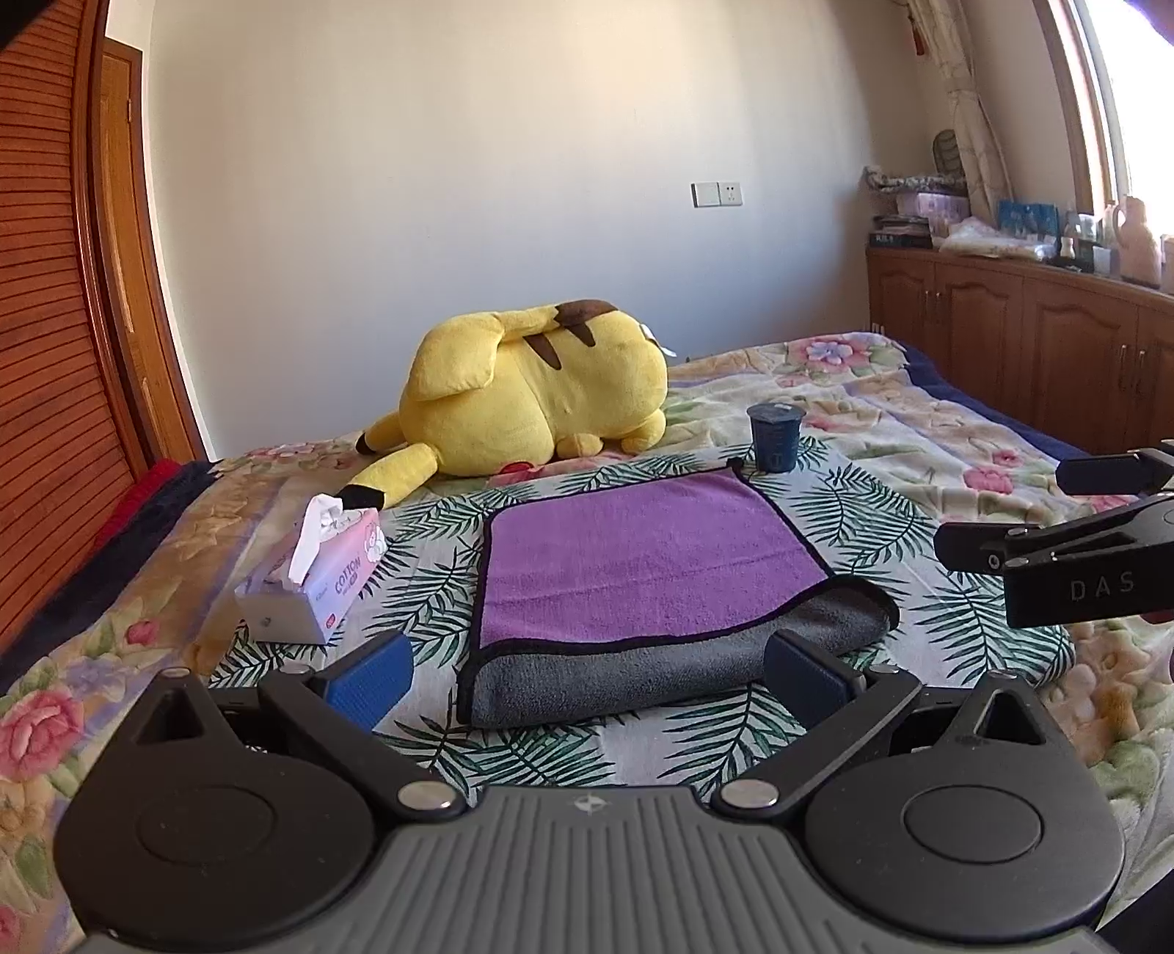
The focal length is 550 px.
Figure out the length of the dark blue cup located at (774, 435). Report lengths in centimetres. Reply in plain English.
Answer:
End to end, the dark blue cup located at (774, 435) spans about 8.1 centimetres.
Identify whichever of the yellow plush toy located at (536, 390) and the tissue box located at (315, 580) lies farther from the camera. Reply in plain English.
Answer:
Seen from the camera, of the yellow plush toy located at (536, 390) and the tissue box located at (315, 580) the further one is the yellow plush toy.
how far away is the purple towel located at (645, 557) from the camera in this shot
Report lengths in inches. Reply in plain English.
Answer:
The camera is separated from the purple towel located at (645, 557) by 18.5 inches.
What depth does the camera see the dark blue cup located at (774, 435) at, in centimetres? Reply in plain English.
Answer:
Looking through the camera, the dark blue cup located at (774, 435) is about 57.4 centimetres away.
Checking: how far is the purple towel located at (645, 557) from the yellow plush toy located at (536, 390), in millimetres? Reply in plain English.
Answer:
The distance of the purple towel located at (645, 557) from the yellow plush toy located at (536, 390) is about 350 millimetres.
